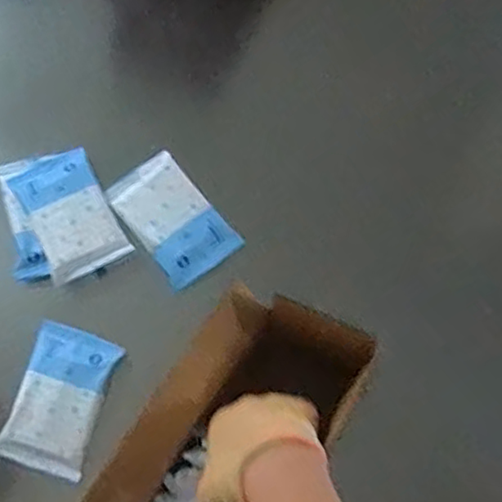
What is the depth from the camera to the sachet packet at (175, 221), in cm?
68.0
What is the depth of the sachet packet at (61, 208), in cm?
67.7
